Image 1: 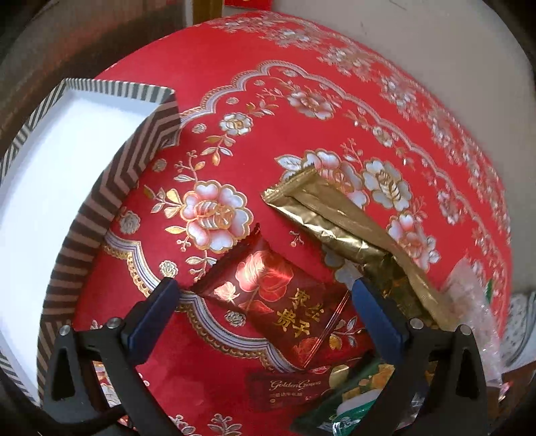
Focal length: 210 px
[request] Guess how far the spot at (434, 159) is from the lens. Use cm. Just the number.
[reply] 19.5
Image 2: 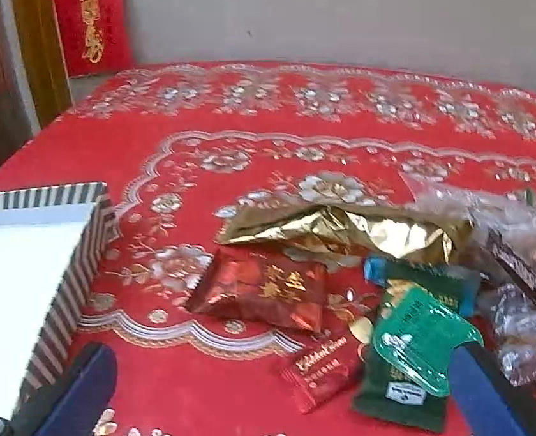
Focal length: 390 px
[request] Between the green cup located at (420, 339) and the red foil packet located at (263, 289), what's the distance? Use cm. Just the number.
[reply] 9.5
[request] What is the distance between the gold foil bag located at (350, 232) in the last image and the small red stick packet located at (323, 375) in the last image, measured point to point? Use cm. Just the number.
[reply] 9.1
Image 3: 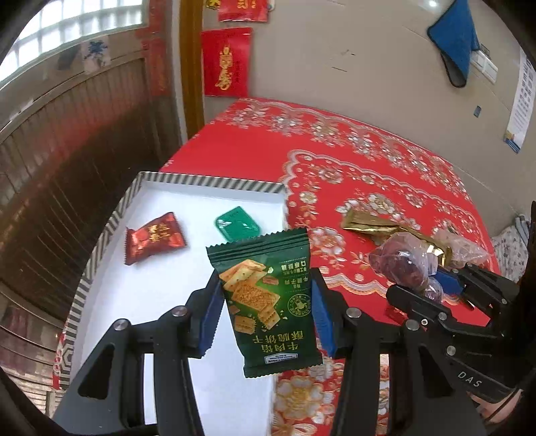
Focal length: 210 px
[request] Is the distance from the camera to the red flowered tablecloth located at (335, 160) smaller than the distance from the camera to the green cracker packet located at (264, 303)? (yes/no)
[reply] no
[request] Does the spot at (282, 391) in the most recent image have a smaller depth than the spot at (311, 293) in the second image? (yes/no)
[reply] yes
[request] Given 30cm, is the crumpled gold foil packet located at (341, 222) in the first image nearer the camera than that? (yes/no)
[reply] yes
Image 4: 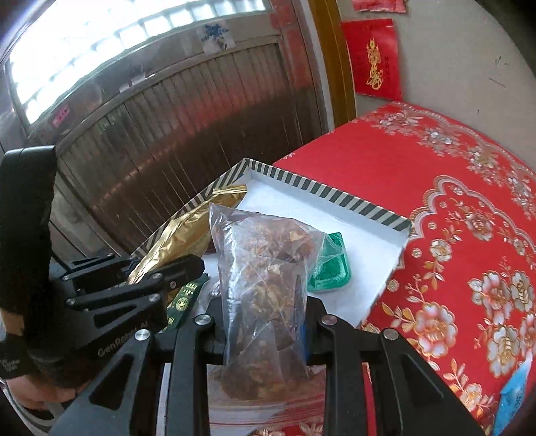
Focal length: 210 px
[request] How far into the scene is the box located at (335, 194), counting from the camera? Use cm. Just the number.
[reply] 19.0
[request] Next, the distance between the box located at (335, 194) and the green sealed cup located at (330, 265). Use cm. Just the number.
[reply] 7.1
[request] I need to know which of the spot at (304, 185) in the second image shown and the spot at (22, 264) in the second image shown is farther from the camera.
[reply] spot at (304, 185) in the second image shown
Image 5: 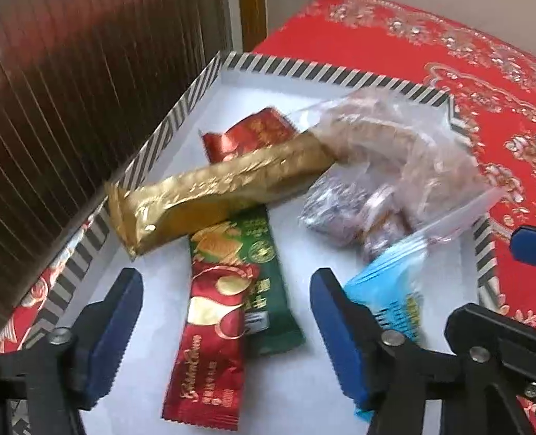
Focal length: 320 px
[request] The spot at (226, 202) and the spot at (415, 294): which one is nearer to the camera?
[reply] spot at (415, 294)
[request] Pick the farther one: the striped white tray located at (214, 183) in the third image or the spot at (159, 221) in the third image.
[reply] striped white tray located at (214, 183) in the third image
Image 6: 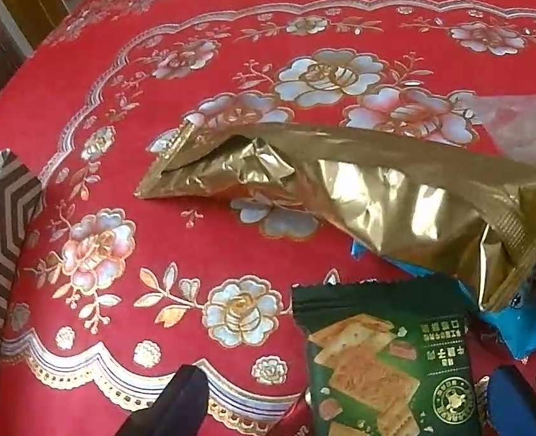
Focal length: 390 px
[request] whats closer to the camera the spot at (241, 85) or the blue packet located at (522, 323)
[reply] blue packet located at (522, 323)
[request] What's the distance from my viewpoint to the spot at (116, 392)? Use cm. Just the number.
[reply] 13.9
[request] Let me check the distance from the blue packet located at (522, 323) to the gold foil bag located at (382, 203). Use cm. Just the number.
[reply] 6.0
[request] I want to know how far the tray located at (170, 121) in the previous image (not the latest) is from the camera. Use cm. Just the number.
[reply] 21.2
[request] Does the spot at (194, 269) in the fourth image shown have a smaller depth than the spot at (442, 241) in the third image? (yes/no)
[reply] yes
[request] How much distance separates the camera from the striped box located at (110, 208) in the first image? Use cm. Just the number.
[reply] 10.7
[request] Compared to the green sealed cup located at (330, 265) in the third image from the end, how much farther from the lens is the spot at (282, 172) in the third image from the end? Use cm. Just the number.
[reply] 7.1
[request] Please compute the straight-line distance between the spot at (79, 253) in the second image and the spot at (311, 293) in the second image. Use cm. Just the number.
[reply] 15.2
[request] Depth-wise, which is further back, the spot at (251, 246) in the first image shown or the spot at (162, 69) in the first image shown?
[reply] spot at (162, 69) in the first image shown
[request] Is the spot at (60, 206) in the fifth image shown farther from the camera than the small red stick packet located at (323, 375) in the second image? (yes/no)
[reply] yes
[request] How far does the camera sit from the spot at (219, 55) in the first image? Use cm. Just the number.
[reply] 19.4
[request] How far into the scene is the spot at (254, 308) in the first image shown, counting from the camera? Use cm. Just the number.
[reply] 9.6
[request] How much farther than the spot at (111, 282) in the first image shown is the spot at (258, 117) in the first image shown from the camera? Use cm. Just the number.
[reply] 5.8
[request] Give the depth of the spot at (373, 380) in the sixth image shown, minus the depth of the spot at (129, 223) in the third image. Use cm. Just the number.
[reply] -15.0
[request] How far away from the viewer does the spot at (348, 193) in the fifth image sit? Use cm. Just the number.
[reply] 17.2
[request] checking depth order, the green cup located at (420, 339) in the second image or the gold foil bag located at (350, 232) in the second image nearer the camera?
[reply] green cup
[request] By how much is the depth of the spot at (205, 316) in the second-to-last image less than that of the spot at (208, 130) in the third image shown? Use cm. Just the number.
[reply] 29.0
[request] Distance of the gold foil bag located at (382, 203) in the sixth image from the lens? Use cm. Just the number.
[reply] 9.7
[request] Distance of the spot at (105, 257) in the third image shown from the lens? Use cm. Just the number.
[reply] 19.8
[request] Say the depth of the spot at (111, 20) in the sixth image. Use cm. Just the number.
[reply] 36.1
